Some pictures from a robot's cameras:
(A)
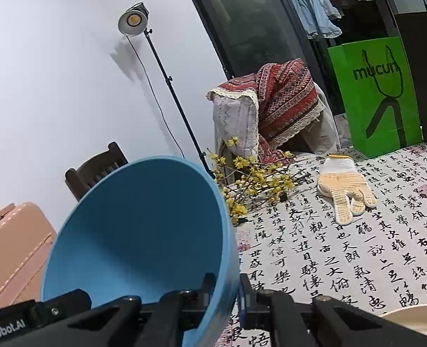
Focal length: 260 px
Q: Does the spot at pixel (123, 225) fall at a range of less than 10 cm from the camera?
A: No.
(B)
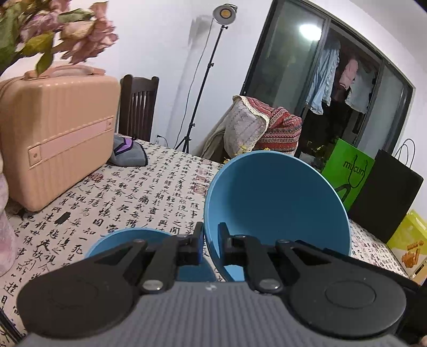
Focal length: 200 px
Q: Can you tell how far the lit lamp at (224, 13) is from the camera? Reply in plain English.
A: The range from the camera to the lit lamp at (224, 13) is 120.8 cm.
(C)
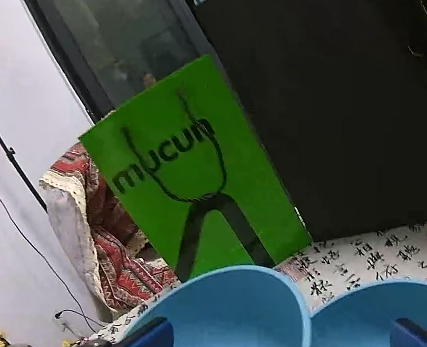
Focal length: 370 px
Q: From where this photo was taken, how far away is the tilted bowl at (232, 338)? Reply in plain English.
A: The camera is separated from the tilted bowl at (232, 338) by 22.9 cm.
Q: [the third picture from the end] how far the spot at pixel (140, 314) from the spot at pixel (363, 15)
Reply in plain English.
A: Going straight from the spot at pixel (140, 314) to the spot at pixel (363, 15) covers 397.8 cm.
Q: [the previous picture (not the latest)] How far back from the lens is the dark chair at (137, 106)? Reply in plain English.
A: The dark chair at (137, 106) sits 92.0 cm from the camera.
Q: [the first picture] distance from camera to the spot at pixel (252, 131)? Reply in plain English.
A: The distance between the camera and the spot at pixel (252, 131) comes out to 95.3 cm.
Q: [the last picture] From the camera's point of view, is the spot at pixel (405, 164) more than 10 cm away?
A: Yes.
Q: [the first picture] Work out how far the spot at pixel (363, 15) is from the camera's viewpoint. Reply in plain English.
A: The spot at pixel (363, 15) sits 264.7 cm from the camera.
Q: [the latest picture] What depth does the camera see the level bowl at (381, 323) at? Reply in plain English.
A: In camera coordinates, the level bowl at (381, 323) has a depth of 23.9 cm.
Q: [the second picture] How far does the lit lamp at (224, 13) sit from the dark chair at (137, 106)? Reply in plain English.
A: The lit lamp at (224, 13) lies at a distance from the dark chair at (137, 106) of about 111.5 cm.
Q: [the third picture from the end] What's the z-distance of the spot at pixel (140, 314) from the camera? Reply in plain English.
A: The distance between the camera and the spot at pixel (140, 314) comes out to 8.1 cm.
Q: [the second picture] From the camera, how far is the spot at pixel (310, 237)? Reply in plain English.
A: The spot at pixel (310, 237) lies at roughly 19.2 cm from the camera.
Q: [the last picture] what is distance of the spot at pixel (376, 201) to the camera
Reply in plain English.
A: The distance between the lens and the spot at pixel (376, 201) is 38.2 cm.
